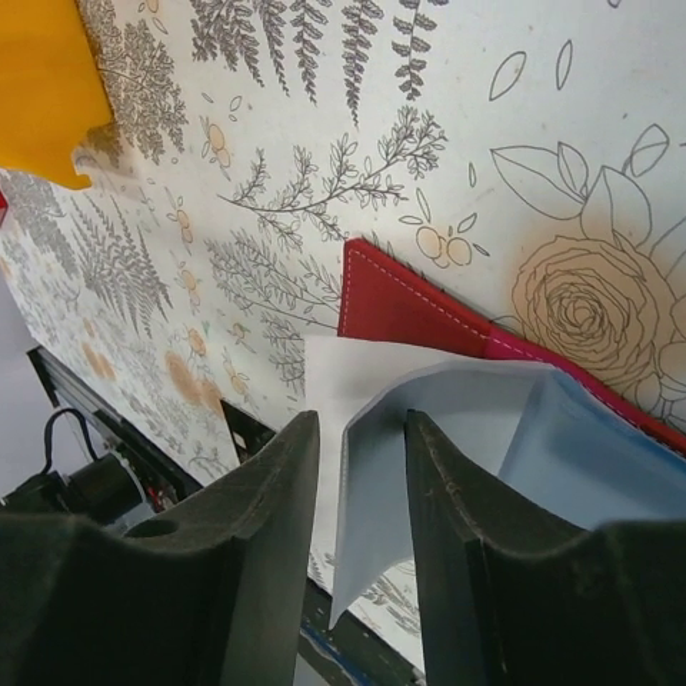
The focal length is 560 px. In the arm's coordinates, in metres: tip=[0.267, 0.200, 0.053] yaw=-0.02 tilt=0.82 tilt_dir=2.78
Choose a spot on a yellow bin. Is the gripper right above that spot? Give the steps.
Yellow bin: at (5, 86)
Where the gripper would land: (361, 423)
Gap right in the image ≈ -0.201 m
Gap up in the image ≈ 0.058 m
Image right, in the arm's axes = (cos(yaw), sin(yaw)) = (cos(-0.02), sin(-0.02)) = (1.000, -0.020)
Image up, in the arm's axes = (-sin(yaw), cos(yaw)) = (0.020, 1.000)
Move = gap right * image right + gap up * image up = -0.201 * (1.000, -0.020) + 0.058 * (0.020, 1.000) = (-0.200, 0.062) m
Goal = tip + move = (0.267, 0.200) + (-0.200, 0.062) = (0.067, 0.262) m
Length of the move = sqrt((-0.200)^2 + 0.062^2) = 0.209 m
Lined up (within 0.02 m)? 0.209 >= 0.02, so no
